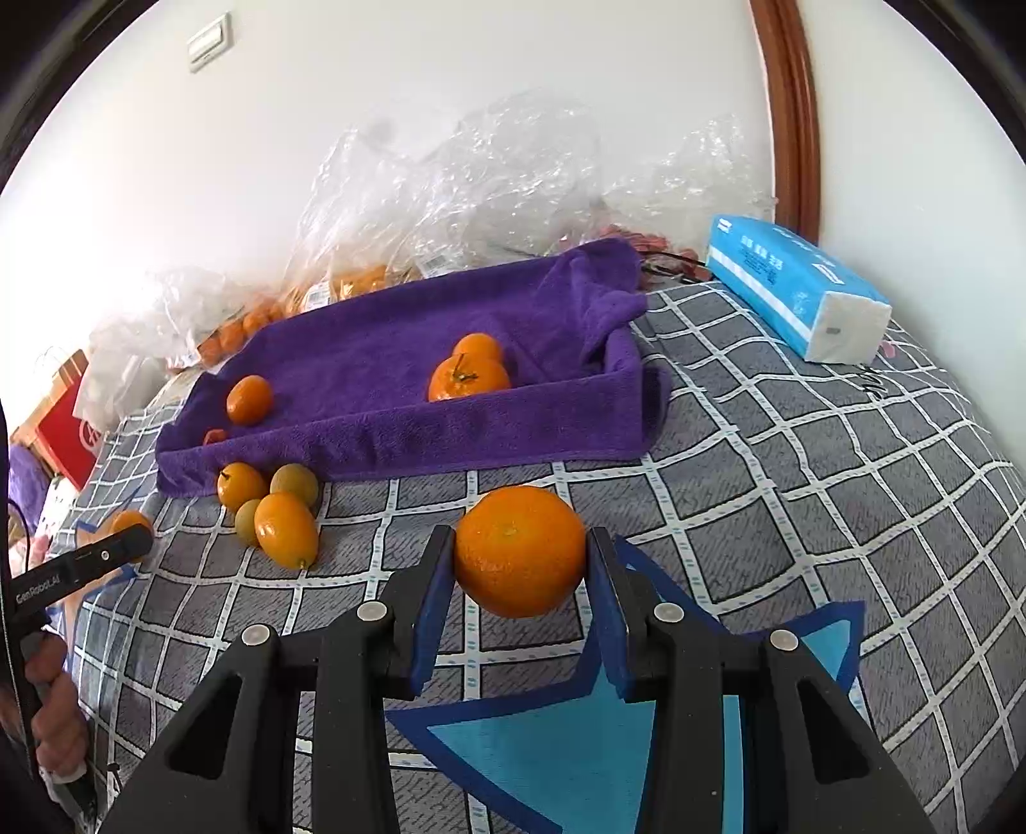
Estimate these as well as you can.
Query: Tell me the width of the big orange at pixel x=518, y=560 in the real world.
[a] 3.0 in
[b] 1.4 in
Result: [b]
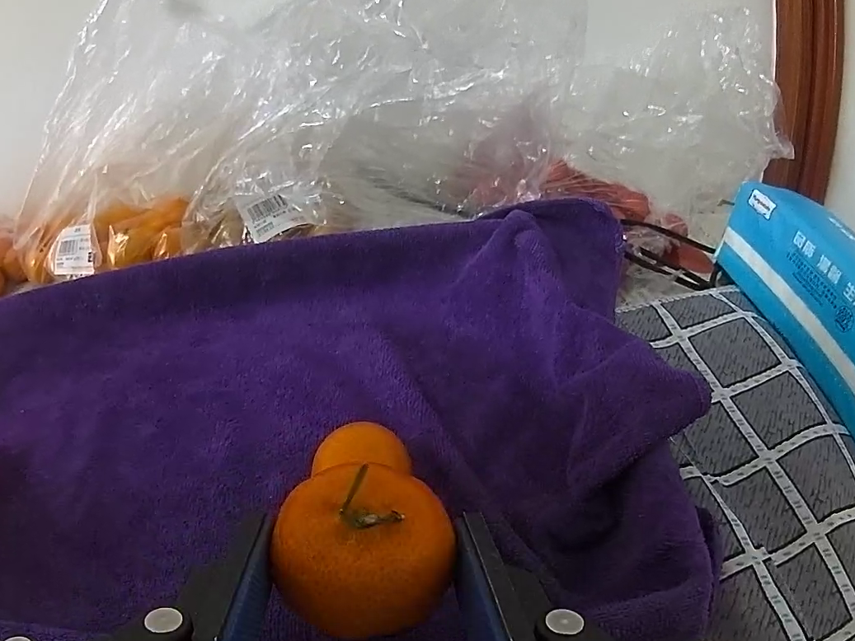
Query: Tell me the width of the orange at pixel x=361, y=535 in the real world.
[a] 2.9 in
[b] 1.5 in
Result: [b]
